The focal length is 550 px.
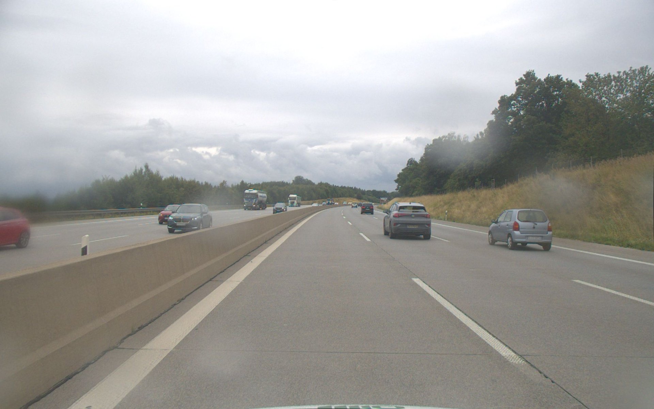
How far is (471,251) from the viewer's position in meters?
18.6

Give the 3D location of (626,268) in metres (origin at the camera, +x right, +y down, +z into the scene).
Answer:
(7.55, 1.65, 14.13)

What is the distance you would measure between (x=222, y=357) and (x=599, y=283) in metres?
8.67

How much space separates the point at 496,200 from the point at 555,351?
2252 inches

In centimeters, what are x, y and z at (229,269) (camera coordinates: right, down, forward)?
(-234, 147, 1245)

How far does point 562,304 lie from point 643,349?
2.73 m

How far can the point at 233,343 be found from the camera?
5.98m

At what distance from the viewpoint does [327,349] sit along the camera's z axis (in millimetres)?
5685

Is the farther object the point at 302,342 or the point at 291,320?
the point at 291,320

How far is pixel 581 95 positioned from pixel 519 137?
1215cm

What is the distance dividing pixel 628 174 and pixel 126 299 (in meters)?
36.8

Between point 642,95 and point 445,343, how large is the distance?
63732 mm

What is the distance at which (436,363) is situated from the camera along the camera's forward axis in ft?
17.3

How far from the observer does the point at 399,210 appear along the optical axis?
23.0 metres

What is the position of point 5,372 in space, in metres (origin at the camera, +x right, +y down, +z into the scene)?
(-2.30, 1.15, 3.88)

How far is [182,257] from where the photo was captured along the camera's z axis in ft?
29.4

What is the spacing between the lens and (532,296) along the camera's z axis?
947cm

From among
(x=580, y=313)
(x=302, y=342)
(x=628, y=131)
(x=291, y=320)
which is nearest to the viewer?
(x=302, y=342)

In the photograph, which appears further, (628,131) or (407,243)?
(628,131)

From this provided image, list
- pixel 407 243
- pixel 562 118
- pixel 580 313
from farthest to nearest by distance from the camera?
1. pixel 562 118
2. pixel 407 243
3. pixel 580 313

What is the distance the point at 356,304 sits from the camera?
8407mm

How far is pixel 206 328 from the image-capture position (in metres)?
6.65
